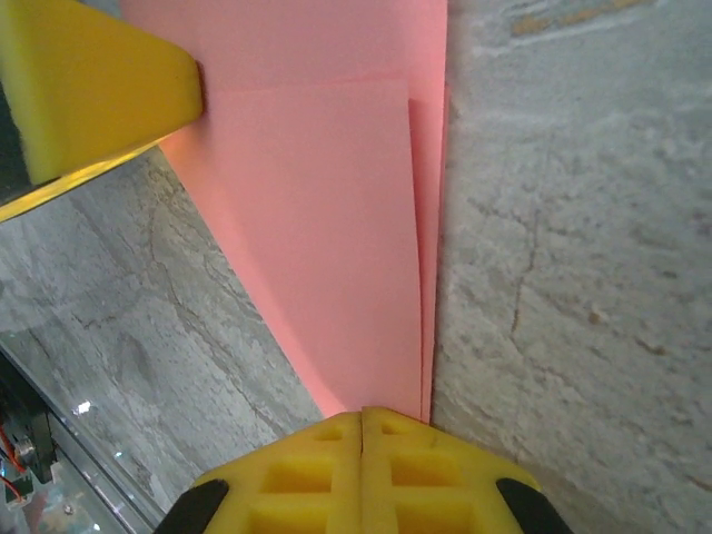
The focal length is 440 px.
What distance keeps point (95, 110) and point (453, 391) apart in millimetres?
86

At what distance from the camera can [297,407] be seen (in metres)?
0.11

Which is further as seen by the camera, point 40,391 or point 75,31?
point 40,391

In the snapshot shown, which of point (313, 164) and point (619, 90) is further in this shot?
point (313, 164)

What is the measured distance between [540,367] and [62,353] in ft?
0.79

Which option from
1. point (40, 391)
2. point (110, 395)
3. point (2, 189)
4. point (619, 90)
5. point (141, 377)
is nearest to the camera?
point (619, 90)

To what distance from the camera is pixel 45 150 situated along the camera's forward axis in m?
0.08

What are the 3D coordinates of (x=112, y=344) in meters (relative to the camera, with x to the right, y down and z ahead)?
(-0.101, 0.032, 0.178)

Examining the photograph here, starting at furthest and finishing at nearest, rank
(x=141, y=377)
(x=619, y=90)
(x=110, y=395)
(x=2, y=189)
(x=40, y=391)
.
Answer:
(x=40, y=391) → (x=110, y=395) → (x=141, y=377) → (x=2, y=189) → (x=619, y=90)

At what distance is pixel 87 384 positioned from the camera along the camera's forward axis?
0.21 meters

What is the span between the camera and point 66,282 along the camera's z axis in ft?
0.63

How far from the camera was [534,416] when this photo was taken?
72 millimetres

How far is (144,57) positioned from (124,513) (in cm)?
24.4

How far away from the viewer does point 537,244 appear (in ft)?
0.21

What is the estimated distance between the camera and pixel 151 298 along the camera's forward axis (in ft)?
0.48

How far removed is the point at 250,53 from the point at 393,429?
0.08 metres

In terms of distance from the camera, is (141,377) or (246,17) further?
(141,377)

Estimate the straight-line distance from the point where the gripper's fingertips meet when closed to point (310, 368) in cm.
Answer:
1.9

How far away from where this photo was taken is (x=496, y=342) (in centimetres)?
7.3

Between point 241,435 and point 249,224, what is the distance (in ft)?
0.23

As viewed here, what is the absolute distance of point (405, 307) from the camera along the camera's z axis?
8.1 cm

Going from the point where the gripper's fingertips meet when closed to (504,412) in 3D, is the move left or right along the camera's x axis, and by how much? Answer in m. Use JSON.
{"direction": "right", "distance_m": 0.025}

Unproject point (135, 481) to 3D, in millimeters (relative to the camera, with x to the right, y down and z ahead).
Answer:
(-106, 102, 206)

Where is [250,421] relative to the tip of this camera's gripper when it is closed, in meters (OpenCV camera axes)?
(-0.032, 0.010, 0.034)

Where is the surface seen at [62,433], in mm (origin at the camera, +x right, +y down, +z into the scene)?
(-184, 104, 269)

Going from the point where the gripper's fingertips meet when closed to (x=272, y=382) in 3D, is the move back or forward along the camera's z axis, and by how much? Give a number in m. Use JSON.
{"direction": "forward", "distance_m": 0.022}

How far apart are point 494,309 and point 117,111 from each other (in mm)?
81
